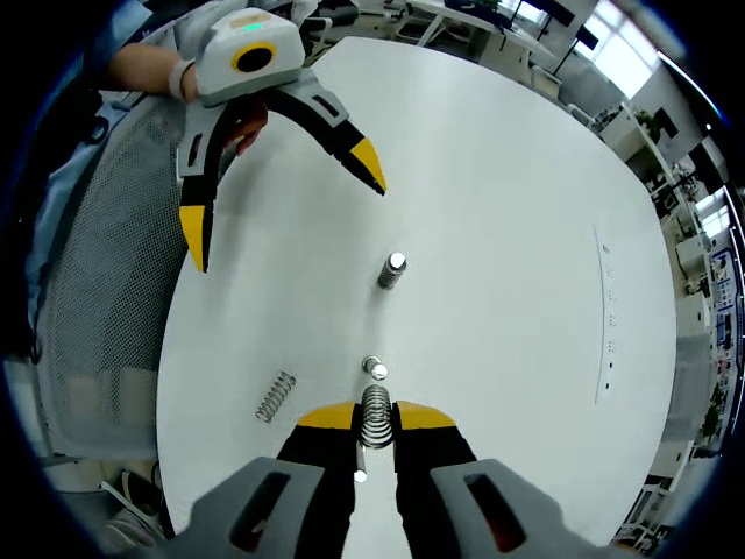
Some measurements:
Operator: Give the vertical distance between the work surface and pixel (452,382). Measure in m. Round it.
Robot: 0.00 meters
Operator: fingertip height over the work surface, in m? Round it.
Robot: 0.09 meters
